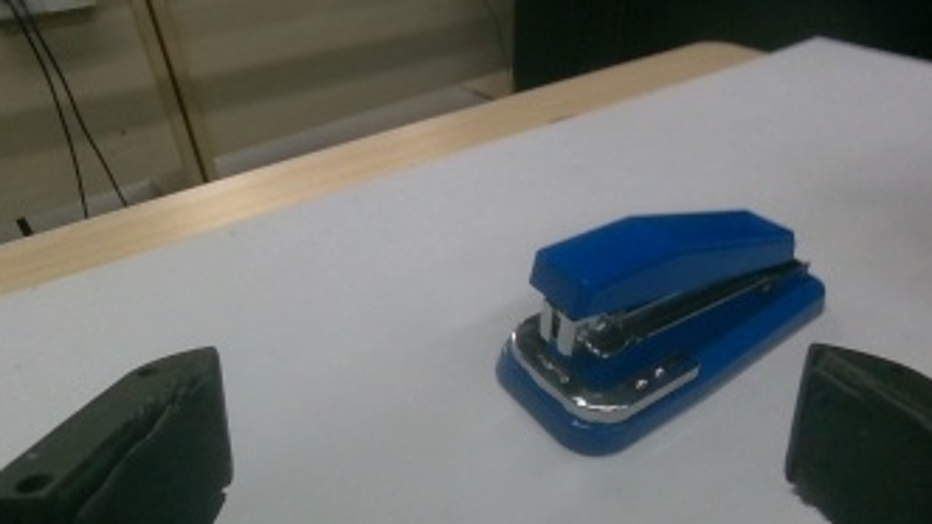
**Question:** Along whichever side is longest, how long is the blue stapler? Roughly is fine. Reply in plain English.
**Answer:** Approximately 112 mm.

